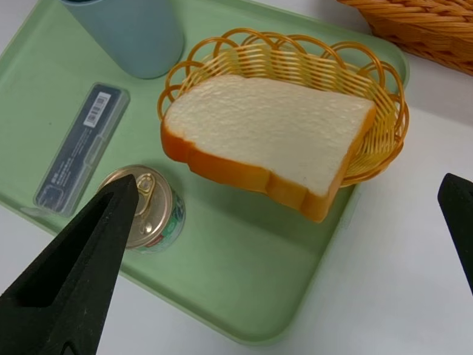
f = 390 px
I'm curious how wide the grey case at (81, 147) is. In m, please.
approx. 0.04 metres
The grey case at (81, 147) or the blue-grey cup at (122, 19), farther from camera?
the grey case
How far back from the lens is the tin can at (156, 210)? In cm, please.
approx. 29 centimetres
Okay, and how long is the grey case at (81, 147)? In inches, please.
approx. 5 inches
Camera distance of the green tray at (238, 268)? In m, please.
approx. 0.31 metres
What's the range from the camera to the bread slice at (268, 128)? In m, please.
approx. 0.26 metres
